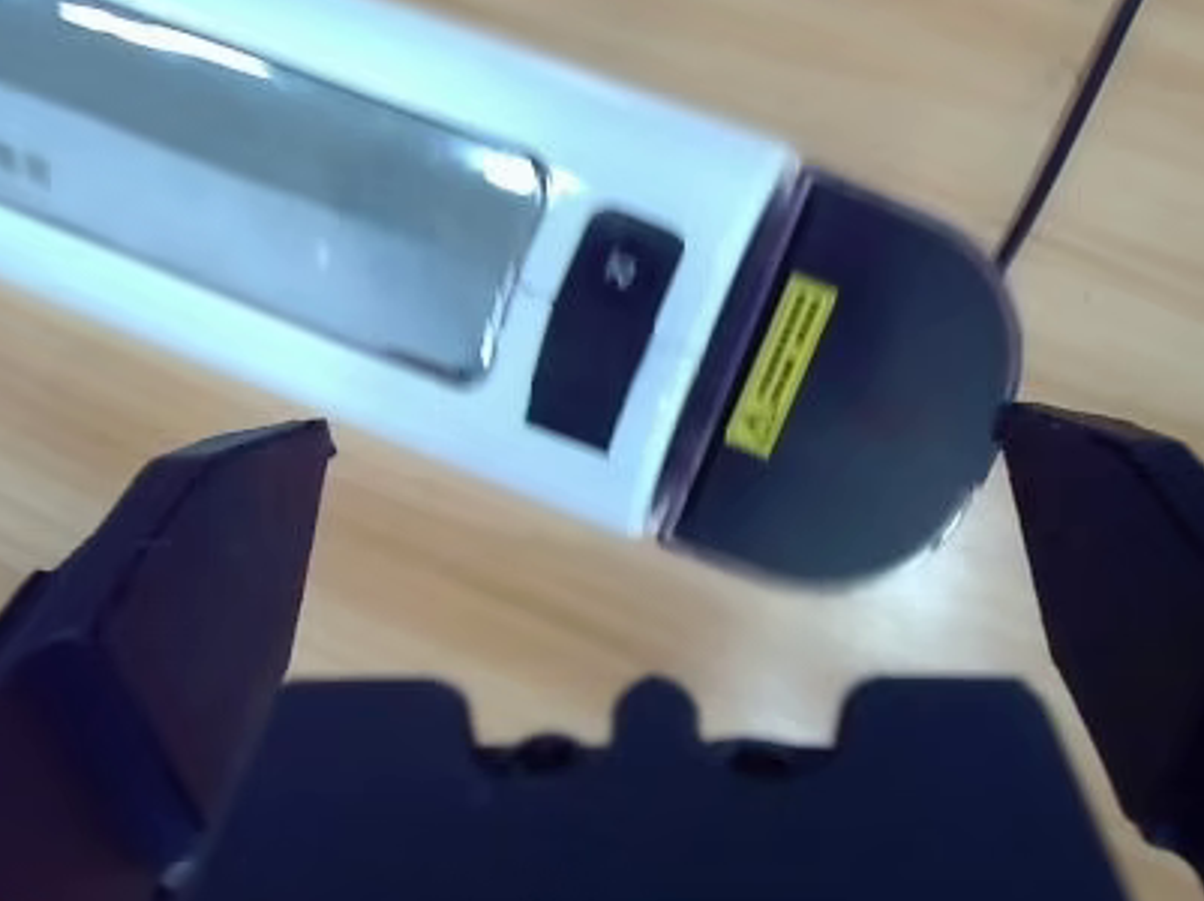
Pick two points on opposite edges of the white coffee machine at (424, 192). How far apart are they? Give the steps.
Actual size ≈ 9.5 cm
Opposite edges: (341, 420), (484, 31)
Apparent size = √((484 − 341)² + (420 − 31)²) = 414 px
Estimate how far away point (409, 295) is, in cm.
18.3
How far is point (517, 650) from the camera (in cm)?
42.7
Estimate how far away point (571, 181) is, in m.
0.179
